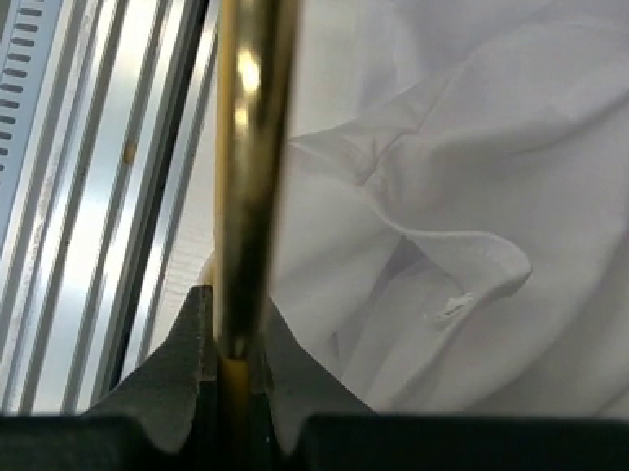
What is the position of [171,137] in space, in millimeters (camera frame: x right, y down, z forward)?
(-91, -63, 400)

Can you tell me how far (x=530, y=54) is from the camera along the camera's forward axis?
35.0 centimetres

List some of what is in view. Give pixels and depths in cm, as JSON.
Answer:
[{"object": "t-shirt", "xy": [528, 181], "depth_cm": 33.7}]

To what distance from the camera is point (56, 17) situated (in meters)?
0.412

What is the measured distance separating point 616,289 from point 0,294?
373mm

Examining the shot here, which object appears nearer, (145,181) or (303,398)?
(303,398)

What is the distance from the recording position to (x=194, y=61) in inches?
15.82

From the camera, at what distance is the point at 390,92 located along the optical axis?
0.381 m

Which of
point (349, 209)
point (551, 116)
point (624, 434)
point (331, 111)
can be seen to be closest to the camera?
point (624, 434)

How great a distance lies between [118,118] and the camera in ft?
1.322

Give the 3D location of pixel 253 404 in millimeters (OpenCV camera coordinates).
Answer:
(-8, 22, 85)

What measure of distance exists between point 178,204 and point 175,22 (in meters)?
0.119

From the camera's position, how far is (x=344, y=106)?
0.384m

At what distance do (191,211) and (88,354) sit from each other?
0.374 ft

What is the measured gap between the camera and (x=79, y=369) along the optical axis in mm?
398

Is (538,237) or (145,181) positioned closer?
(538,237)

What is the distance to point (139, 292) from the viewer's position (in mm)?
397

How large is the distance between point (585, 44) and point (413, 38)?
0.304 feet
